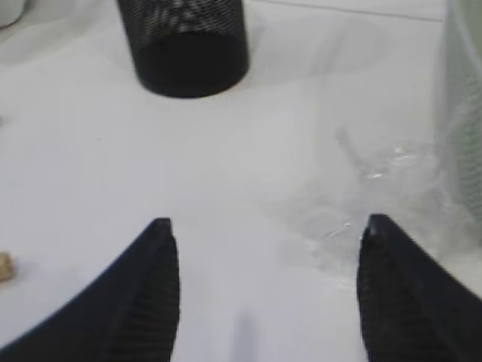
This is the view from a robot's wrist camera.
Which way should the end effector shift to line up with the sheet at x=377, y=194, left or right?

I'm going with right.

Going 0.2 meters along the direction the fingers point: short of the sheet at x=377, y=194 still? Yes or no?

No

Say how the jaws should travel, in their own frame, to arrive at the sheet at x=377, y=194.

You'd move 0.058 meters right, 0.072 meters down and 0.126 meters forward.

